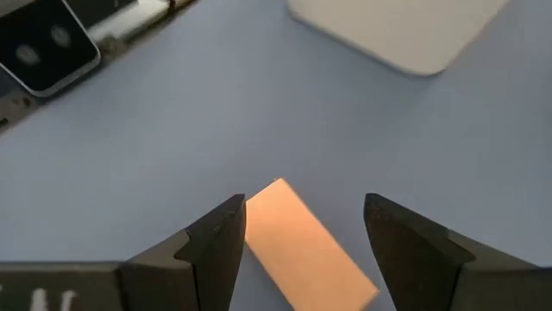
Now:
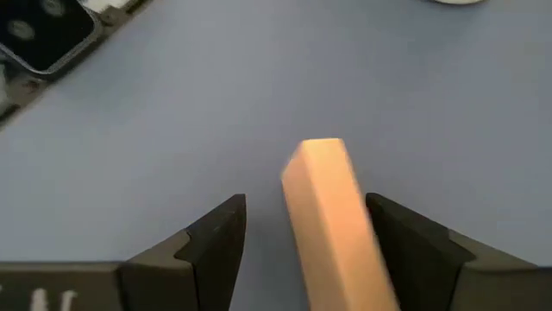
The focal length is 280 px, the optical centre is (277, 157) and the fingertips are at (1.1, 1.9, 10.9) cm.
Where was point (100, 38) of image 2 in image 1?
[99, 65]
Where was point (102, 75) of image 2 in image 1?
[97, 100]
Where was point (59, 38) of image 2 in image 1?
[61, 64]
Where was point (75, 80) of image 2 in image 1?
[70, 101]
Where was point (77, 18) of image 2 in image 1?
[81, 47]
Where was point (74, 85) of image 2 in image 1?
[69, 104]
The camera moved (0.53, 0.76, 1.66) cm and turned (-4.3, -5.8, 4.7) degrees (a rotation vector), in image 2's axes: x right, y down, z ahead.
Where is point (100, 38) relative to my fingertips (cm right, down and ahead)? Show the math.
Same point in image 1: (99, 65)
Lens distortion: small
Without the rotation = (99, 65) rotated by (4.3, 5.8, -4.7) degrees = (125, 61)
Shift in x = 125 - 100 = 25 px
Pixels from centre = 125 - 277 = -152 px
Depth = (focal length * move right - pixels from centre * move ahead) / shift = (280 * 0.53 - (-152) * 1.66) / 25 = (148.4 - (-252.32)) / 25 = 400.72 / 25 = 16.0 cm
Right of the camera = (x - centre x) * depth / focal length = (100 - 277) * 16.0 / 280 = -10.1 cm
Down from the camera = (y - centre y) * depth / focal length = (38 - 157) * 16.0 / 280 = -6.8 cm
From the fingertips = (right, down, depth) - fingertips = (-10.1, -6.8, 16.0) - (1.1, 1.9, 10.9) = (-11.2, -8.7, 5.1) cm
Is that point where the fingertips would close? no
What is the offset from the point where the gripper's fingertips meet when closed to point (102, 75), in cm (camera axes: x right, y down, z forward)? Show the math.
Same point in image 1: (97, 100)
Lens distortion: small
Without the rotation = (97, 100) rotated by (4.3, 5.8, -4.7) degrees = (128, 95)
Shift in x = 128 - 102 = 26 px
Pixels from centre = 128 - 277 = -149 px
Depth = (focal length * move right - pixels from centre * move ahead) / shift = (280 * 0.53 - (-149) * 1.66) / 26 = (148.4 - (-247.34)) / 26 = 395.74 / 26 = 15.2 cm
Right of the camera = (x - centre x) * depth / focal length = (102 - 277) * 15.2 / 280 = -9.5 cm
Down from the camera = (y - centre y) * depth / focal length = (75 - 157) * 15.2 / 280 = -4.5 cm
From the fingertips = (right, down, depth) - fingertips = (-9.5, -4.5, 15.2) - (1.1, 1.9, 10.9) = (-10.6, -6.4, 4.3) cm
Is that point where the fingertips would close? no
